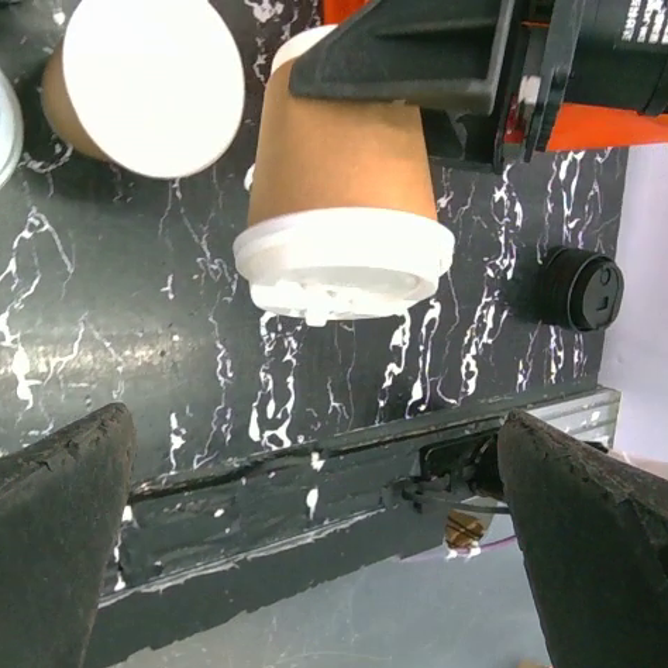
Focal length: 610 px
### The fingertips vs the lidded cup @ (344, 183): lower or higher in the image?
lower

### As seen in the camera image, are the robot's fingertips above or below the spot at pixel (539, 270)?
below

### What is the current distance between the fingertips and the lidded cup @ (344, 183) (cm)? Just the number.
10.3

